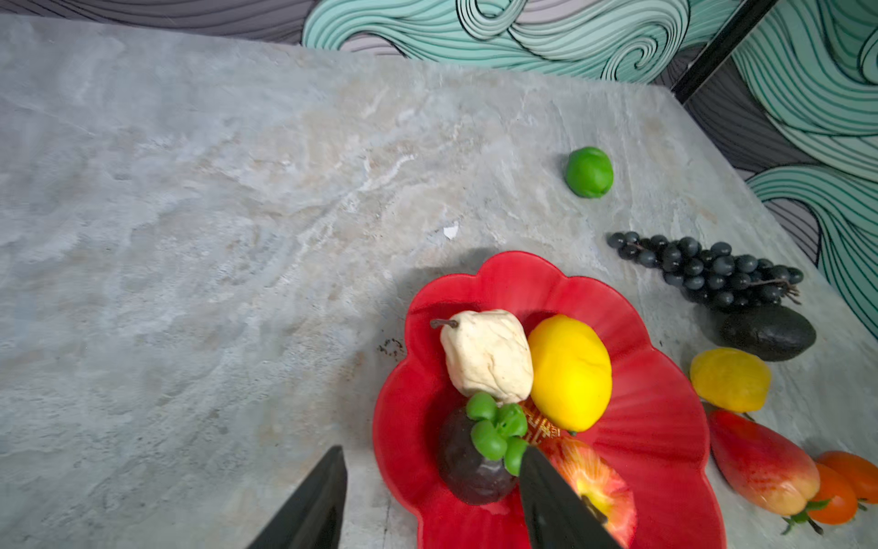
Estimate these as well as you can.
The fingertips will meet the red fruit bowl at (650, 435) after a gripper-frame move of 181 mm to the right, 130 mm down and 109 mm forward.
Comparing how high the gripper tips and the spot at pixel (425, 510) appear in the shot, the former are higher.
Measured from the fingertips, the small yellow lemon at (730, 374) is 328 mm away.
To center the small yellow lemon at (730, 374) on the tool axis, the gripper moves 272 mm to the right and 106 mm down.
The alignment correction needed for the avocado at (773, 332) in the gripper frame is 343 mm to the right and 92 mm down.
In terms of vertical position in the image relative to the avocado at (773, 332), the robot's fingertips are further down.
